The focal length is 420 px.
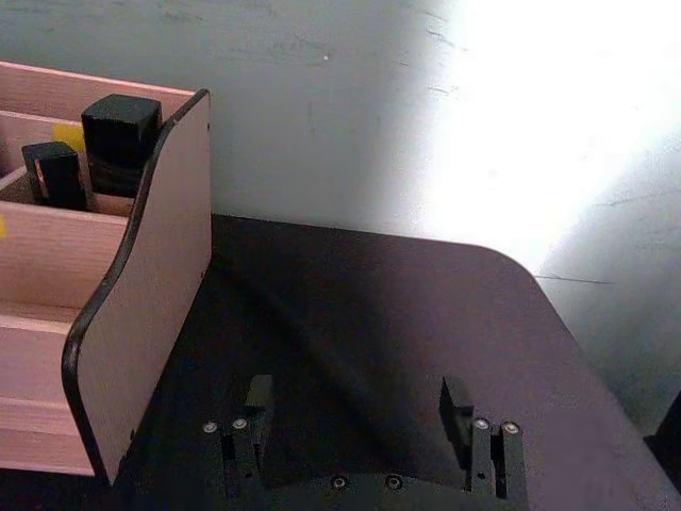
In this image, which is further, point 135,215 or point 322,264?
point 322,264

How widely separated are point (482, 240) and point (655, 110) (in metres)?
0.192

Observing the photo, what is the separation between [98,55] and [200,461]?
321 mm

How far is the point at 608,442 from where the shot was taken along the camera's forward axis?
0.268 m

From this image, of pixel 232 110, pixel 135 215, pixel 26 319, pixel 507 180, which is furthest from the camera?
pixel 507 180

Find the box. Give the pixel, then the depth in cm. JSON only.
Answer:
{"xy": [129, 289], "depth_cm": 18.8}

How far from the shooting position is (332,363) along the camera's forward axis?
0.280 meters

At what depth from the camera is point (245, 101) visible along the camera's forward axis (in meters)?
0.363

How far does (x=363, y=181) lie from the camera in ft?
1.345

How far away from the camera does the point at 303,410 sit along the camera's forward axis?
0.818 feet

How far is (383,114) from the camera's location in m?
0.374

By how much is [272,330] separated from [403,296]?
0.385ft

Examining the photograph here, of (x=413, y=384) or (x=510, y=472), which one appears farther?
(x=413, y=384)

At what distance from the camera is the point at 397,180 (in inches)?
16.15

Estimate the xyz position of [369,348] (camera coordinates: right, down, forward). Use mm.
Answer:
(22, 66, 297)

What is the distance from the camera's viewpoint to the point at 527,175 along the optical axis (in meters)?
0.412

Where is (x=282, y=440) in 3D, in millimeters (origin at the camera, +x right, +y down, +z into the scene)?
(-31, 102, 231)

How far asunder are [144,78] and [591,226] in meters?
0.460
